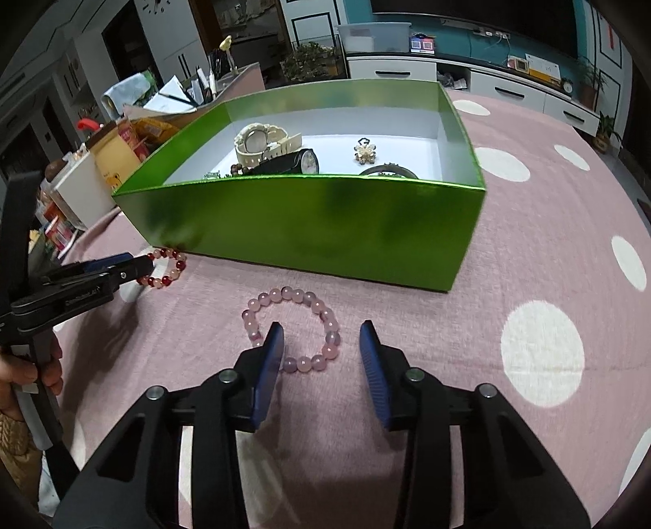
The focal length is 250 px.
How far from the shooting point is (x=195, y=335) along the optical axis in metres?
0.148

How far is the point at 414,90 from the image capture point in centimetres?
20.1

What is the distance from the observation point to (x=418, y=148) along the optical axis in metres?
0.231

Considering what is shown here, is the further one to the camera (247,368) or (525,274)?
(525,274)

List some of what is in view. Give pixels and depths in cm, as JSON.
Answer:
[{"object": "shiny green cardboard box", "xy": [317, 220], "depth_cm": 11.6}]

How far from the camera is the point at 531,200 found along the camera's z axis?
165mm

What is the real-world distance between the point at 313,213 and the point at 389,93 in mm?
202

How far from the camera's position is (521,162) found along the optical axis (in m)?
0.201

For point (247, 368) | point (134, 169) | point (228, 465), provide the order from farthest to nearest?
point (134, 169) → point (247, 368) → point (228, 465)

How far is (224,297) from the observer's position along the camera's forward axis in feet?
0.533

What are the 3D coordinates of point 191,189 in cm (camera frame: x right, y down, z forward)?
(-7.4, -4.2, 12.4)

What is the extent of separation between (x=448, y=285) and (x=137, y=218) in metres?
0.247

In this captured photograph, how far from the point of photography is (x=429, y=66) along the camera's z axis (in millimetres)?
1128

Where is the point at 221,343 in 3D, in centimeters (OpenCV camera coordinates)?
(-6.3, 4.9, 14.2)

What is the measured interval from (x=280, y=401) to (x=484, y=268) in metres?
0.147

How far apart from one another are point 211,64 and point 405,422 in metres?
0.614

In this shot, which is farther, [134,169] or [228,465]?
[134,169]

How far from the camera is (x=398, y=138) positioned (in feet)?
0.821
